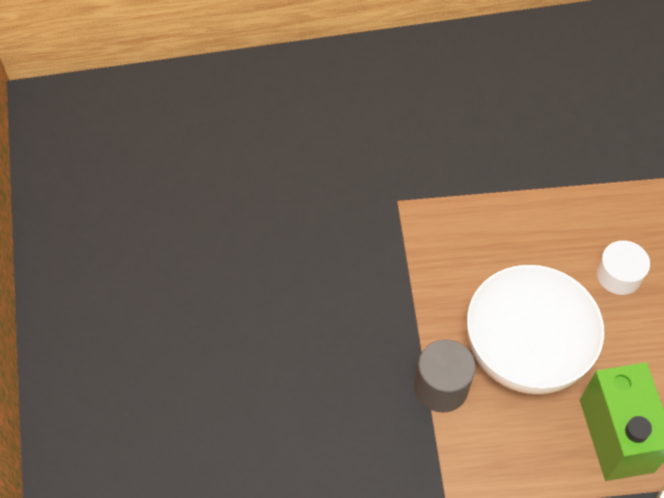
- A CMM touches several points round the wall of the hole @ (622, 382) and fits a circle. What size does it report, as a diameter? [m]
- 0.015 metres
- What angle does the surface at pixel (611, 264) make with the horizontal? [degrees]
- 1°
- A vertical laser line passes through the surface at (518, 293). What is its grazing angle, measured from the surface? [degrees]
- 35°
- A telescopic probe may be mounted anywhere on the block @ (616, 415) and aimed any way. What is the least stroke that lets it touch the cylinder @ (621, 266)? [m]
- 0.098 metres
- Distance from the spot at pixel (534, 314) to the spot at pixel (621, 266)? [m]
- 0.092 metres
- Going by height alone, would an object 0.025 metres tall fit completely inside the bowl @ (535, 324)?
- Yes
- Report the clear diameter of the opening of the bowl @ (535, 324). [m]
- 0.114 metres
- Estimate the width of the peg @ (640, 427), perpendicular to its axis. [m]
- 0.019 metres
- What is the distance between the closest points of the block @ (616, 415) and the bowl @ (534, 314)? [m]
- 0.007 metres
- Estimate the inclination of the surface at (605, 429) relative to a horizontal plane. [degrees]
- 90°
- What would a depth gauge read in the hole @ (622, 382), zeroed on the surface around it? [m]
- 0.005 metres
